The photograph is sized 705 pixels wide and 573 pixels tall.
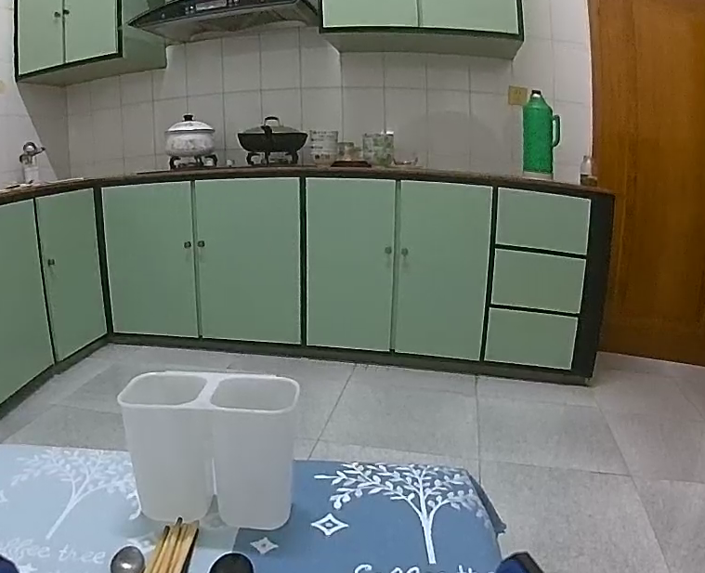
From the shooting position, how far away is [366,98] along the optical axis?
2.61m

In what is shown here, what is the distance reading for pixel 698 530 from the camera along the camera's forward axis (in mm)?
1246

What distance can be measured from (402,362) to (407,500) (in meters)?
1.78

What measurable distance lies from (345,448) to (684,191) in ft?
6.85

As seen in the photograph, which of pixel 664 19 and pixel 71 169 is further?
pixel 71 169

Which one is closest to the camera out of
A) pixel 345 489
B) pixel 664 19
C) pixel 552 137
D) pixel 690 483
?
pixel 345 489

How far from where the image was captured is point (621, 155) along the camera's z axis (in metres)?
2.46

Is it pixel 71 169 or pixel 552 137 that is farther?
pixel 71 169

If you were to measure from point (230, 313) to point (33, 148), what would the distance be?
1.30m

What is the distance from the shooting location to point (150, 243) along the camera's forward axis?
2.36m

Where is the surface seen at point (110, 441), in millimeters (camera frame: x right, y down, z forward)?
(-745, 466, 1594)

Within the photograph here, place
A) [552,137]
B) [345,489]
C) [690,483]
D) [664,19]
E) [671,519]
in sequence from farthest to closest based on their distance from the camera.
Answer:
[664,19] → [552,137] → [690,483] → [671,519] → [345,489]

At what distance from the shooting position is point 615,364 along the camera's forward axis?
247.1 cm

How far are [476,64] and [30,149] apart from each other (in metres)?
2.13

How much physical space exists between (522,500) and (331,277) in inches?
46.53

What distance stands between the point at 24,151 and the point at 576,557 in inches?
108.82

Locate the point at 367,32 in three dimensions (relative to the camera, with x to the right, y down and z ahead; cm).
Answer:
(9.4, -103.7, 216.1)

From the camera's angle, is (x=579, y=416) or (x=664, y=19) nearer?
(x=579, y=416)

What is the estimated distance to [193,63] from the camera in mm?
2696

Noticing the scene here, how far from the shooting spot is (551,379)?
219.8 cm

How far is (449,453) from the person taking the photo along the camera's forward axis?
1.63 meters

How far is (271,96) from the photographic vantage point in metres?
2.68

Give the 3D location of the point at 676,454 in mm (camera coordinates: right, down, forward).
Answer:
(1129, 498, 1658)
